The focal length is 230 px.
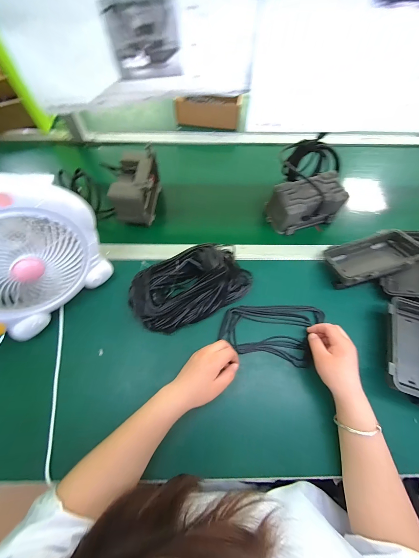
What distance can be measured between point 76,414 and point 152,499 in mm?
214

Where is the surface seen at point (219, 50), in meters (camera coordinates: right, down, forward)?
(0.010, -0.241, 0.245)

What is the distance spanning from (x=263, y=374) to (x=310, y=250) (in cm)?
29.4

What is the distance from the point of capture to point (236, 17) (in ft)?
0.734

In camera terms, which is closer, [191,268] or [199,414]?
[199,414]

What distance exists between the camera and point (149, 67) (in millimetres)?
253

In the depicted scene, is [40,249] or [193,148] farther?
[193,148]

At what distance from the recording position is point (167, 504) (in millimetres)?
248

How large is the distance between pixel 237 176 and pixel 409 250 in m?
0.599

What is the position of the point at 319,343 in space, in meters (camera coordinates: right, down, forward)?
(0.193, 0.114, 0.408)

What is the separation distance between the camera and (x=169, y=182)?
0.850m

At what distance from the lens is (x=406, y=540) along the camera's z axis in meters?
0.287

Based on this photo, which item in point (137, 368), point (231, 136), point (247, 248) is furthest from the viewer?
point (231, 136)

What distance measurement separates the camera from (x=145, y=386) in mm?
417

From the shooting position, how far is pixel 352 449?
34.9 centimetres

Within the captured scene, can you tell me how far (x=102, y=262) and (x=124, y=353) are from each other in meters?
0.187

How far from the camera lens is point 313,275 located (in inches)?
21.16

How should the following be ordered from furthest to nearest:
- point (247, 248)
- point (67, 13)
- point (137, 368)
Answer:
point (247, 248) > point (137, 368) > point (67, 13)

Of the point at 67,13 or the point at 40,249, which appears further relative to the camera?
the point at 40,249

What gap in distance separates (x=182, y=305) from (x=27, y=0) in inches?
15.92

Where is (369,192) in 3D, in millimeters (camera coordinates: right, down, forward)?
(1528, -825, 2223)

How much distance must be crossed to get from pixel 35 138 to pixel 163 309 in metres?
0.769

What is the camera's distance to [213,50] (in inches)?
9.65
